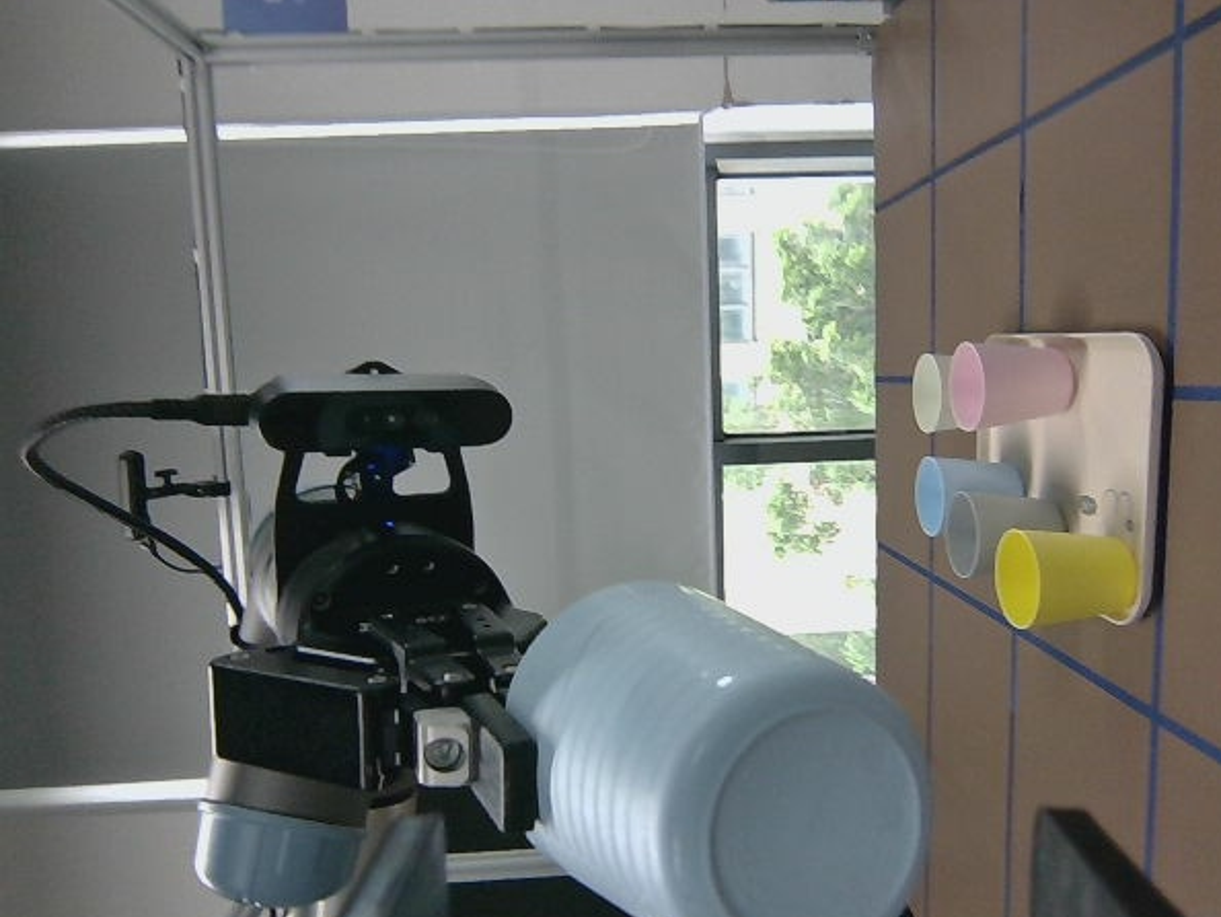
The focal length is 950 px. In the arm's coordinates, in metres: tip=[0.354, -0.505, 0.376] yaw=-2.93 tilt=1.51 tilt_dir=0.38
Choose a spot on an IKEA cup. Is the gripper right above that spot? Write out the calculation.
IKEA cup: pixel (732, 786)
Spot straight below the gripper: right of the image
Gap right in the image ~ -0.027 m
Gap up in the image ~ -0.008 m
Image right, in the arm's axes = (cos(yaw), sin(yaw)) = (cos(-2.93), sin(-2.93)) = (-0.978, -0.210)
Image up, in the arm's axes = (-sin(yaw), cos(yaw)) = (0.210, -0.978)
Move = gap right * image right + gap up * image up = -0.027 * (-0.978, -0.210) + (-0.008) * (0.210, -0.978) = (0.025, 0.013) m
Goal = tip + move = (0.354, -0.505) + (0.025, 0.013) = (0.379, -0.492) m
Distance to move = sqrt(0.025**2 + 0.013**2) = 0.028 m
Lined up (within 0.02 m)? 0.028 >= 0.02, so no
